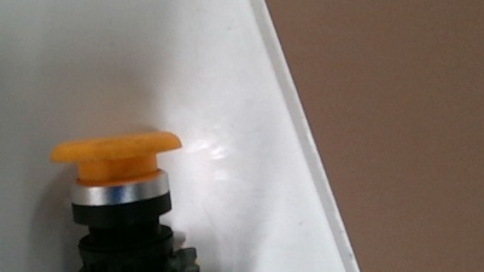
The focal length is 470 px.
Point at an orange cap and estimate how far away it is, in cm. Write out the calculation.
Location: (108, 160)
Edge pixels: (115, 137), (119, 183)
Apparent size = √((119 − 115)² + (183 − 137)²) = 46 px
Real size ≈ 1.3 cm
Distance = focal length × real size / apparent size = 470 × 1.3 / 46 = 13.3 cm
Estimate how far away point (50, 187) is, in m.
0.157
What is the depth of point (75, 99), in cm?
15.7
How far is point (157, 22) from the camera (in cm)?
15.9
